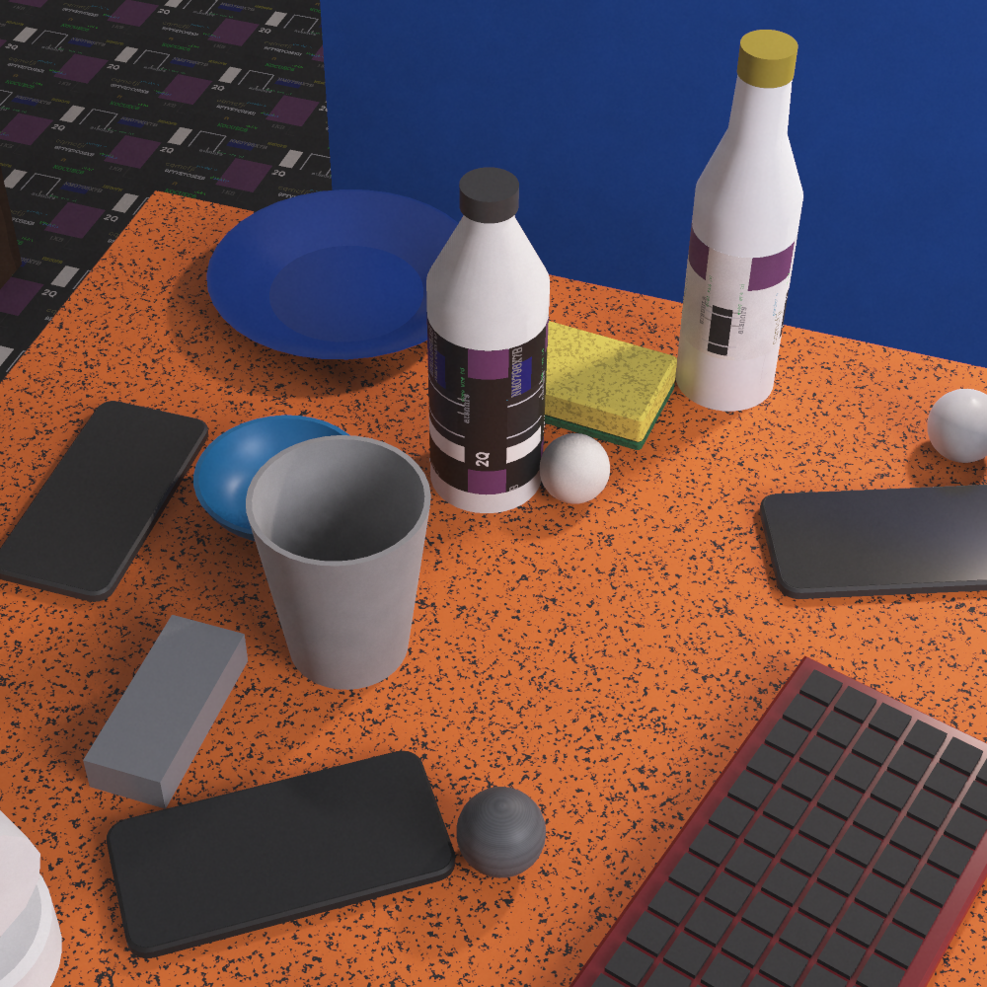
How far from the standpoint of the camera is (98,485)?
40.01 inches

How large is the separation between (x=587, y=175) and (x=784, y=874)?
80.8 cm

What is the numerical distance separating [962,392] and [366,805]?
1.394 ft

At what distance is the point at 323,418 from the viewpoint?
1.07 m

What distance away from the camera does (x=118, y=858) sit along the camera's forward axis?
84.0cm

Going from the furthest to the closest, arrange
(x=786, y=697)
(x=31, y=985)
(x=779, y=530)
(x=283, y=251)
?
(x=283, y=251) → (x=779, y=530) → (x=786, y=697) → (x=31, y=985)

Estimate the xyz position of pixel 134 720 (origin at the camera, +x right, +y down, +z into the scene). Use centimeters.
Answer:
(-17.6, 11.1, 88.1)

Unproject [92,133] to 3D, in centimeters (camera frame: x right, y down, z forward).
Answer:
(-55.7, -50.0, 249.1)

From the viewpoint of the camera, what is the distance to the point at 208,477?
1006 mm

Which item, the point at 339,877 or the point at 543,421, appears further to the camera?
the point at 543,421

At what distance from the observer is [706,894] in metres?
0.82

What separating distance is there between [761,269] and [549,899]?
377mm

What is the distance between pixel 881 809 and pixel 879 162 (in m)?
0.70

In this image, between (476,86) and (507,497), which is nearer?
(507,497)

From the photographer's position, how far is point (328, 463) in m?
0.91

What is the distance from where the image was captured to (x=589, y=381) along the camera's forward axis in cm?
105.7

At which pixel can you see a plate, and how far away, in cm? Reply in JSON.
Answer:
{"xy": [331, 273], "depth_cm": 116.2}

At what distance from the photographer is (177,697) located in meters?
0.89
